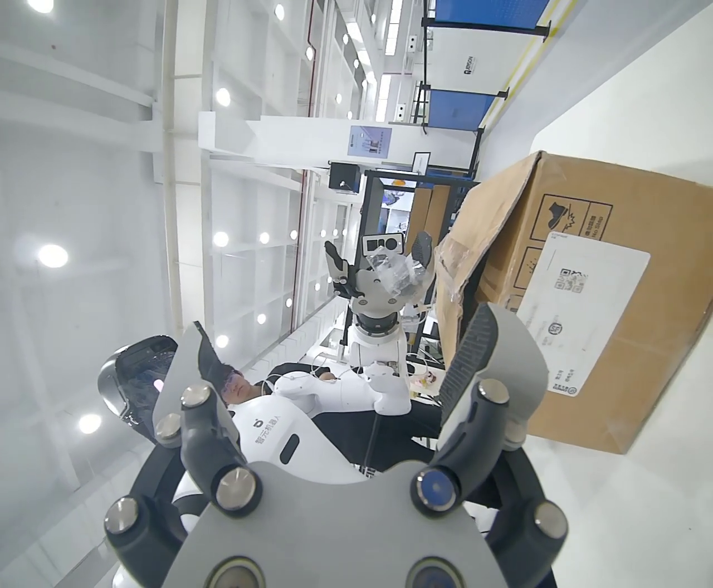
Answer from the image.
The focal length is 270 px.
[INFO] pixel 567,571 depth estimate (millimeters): 260
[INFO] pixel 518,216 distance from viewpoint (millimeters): 209
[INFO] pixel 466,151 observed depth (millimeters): 4386
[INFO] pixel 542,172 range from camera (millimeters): 187
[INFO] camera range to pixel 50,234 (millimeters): 2698
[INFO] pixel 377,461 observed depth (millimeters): 977
